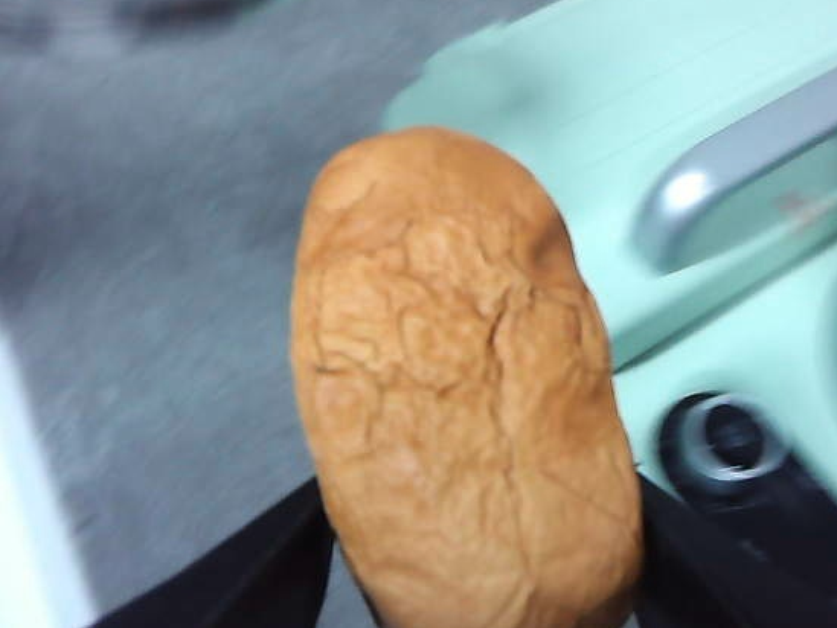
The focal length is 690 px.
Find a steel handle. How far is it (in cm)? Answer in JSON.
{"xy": [769, 154], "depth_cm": 24.2}
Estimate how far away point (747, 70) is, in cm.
31.1
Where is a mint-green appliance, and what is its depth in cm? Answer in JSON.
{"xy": [737, 148], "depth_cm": 24.2}
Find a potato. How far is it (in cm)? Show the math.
Position in the image: (462, 407)
Edges: (309, 443), (610, 378)
Size in the image = sqrt((610 - 309)^2 + (443 - 378)^2) = 308 px
True size: about 4.6 cm
Distance = focal length * true size / size in the image = 690 * 4.6 / 308 = 10.3 cm
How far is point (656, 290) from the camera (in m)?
0.26
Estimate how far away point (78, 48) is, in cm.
50.0
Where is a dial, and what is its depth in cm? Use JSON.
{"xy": [724, 442], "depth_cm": 24.5}
